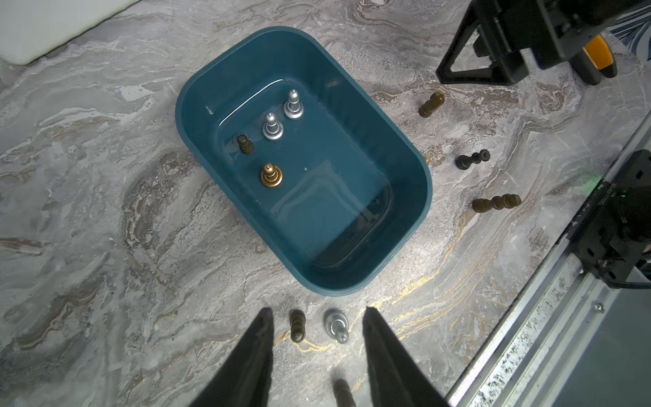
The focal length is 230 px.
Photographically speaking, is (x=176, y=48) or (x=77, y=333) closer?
(x=77, y=333)

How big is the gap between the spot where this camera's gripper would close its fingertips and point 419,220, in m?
0.146

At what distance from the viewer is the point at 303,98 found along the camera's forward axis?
28.6cm

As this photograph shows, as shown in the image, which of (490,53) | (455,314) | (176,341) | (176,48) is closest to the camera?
(490,53)

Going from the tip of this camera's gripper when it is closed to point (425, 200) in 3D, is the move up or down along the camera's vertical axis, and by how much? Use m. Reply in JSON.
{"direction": "up", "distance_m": 0.043}

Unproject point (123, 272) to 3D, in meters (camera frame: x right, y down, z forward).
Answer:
(-0.203, 0.077, 0.234)

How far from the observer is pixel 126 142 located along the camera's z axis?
0.258 meters

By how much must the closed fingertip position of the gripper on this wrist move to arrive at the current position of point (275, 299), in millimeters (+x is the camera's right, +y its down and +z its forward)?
(-49, 58, 149)

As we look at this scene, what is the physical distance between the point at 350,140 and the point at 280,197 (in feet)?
0.358

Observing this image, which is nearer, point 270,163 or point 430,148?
point 270,163

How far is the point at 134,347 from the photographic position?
8.76 inches

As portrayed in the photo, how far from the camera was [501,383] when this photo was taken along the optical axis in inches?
9.92

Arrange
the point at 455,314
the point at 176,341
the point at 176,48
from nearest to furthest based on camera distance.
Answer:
the point at 176,341 → the point at 455,314 → the point at 176,48

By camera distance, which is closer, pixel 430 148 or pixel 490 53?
pixel 490 53

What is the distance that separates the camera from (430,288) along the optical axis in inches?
10.43

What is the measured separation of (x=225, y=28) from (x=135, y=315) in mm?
329

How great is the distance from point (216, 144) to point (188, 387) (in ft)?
0.765

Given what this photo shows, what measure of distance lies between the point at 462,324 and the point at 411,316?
6.1 cm

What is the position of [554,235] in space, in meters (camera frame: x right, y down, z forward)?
(0.303, 0.053, 0.294)

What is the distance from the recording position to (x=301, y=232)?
10.11 inches

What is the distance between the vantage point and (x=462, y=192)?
0.292 meters

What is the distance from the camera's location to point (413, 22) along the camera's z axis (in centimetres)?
33.1

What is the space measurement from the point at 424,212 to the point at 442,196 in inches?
3.86

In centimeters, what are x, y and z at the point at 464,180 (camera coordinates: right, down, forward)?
(18.6, -1.4, 29.5)

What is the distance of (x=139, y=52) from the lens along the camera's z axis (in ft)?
0.915

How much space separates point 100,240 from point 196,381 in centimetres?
16.7

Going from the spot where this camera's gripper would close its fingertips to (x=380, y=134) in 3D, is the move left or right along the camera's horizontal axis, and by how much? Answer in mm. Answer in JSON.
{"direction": "right", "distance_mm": 64}
